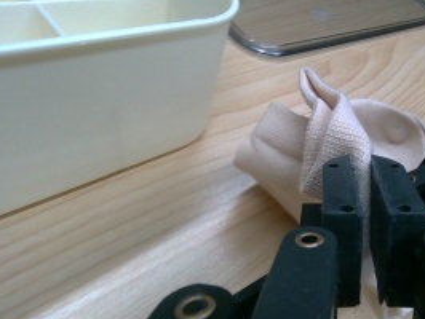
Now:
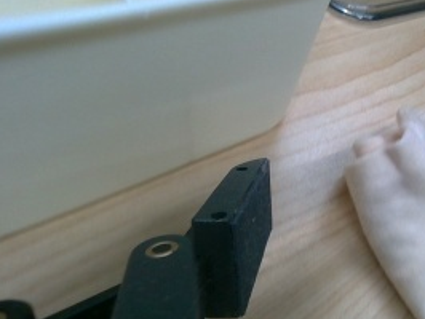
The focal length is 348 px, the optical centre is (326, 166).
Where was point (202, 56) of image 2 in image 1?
[126, 75]
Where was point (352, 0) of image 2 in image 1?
[263, 41]
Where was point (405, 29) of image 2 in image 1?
[308, 62]
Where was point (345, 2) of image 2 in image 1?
[258, 43]
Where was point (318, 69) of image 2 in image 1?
[234, 95]
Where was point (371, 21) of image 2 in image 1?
[279, 57]
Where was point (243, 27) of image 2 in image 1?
[157, 55]
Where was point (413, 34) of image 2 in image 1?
[315, 66]
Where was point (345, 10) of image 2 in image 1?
[258, 49]
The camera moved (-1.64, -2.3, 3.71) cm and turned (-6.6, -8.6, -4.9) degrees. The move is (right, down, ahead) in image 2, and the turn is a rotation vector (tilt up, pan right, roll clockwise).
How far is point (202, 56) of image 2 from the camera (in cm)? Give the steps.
In image 1: (126, 75)
Lens distortion: small
With the camera's turn undone = (126, 75) rotated by (6.6, 8.6, 4.9) degrees = (194, 24)
Shift in y = 24 − 56 = -32 px
Pixels from centre = 24 − 166 = -142 px
Depth = (focal length × move down − pixels from centre × move ahead) ÷ shift = (348 × (-2.3) − (-142) × 3.71) ÷ (-32) = (-800.4 − (-526.82)) ÷ (-32) = -273.58 ÷ (-32) = 8.5 cm
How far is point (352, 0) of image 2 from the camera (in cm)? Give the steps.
In image 1: (263, 41)
Lens distortion: small
With the camera's turn undone = (263, 41) rotated by (6.6, 8.6, 4.9) degrees = (327, -7)
Shift in x = 327 − 352 = -25 px
Pixels from centre = 327 − 326 = 1 px
Depth = (focal length × move right − pixels from centre × move ahead) ÷ shift = (348 × (-1.64) − 1 × 3.71) ÷ (-25) = (-570.72 − 3.71) ÷ (-25) = -574.43 ÷ (-25) = 23.0 cm
